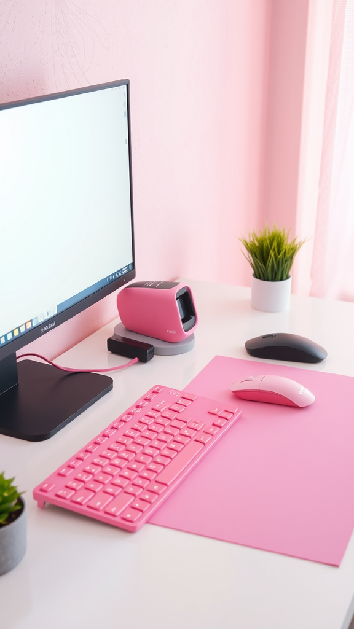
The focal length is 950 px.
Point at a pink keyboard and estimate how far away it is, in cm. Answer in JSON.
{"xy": [139, 459], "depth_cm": 107.4}
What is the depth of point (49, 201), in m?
1.129
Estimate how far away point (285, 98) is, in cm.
199.8
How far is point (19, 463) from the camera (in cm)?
109.6
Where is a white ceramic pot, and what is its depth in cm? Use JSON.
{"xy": [270, 295], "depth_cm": 148.6}
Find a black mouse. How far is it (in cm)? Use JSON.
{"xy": [285, 347], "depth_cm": 130.8}
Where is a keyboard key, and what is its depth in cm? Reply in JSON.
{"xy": [179, 463], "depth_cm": 106.8}
